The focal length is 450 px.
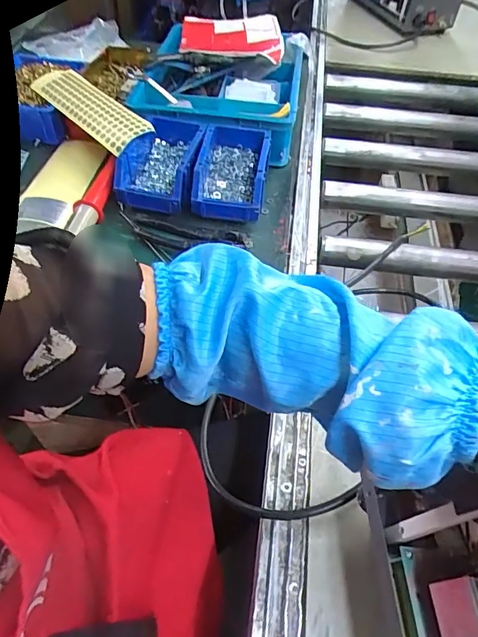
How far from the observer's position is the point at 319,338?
0.267 m

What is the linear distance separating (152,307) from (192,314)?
0.029 m

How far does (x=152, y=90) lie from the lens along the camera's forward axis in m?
0.786

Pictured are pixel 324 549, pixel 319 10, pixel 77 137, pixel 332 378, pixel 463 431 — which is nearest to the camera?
pixel 463 431

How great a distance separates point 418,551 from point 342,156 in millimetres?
772

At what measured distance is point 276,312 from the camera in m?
0.272

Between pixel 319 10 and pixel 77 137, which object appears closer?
pixel 77 137

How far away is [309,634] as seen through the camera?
0.374m

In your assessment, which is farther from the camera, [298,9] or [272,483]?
[298,9]

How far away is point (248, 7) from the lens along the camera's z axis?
1.308 metres

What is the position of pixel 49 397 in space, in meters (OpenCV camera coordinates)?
(-0.116, 0.049, 0.273)

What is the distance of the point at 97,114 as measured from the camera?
2.345 feet

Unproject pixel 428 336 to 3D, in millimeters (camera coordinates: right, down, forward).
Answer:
(102, 10, 241)

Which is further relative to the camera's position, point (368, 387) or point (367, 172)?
point (367, 172)

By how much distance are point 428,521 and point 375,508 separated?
0.052 m

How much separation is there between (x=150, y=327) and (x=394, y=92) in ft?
3.544

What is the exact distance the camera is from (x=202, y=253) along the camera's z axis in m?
0.315

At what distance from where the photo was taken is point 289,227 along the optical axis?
2.257ft

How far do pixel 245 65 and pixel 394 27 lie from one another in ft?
2.075

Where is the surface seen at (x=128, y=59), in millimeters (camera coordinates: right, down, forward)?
(-224, -523, 900)

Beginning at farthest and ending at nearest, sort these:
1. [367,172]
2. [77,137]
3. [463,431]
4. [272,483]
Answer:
[367,172] → [77,137] → [272,483] → [463,431]

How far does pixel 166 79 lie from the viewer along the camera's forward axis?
2.863 feet

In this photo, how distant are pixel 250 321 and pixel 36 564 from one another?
18.4 centimetres
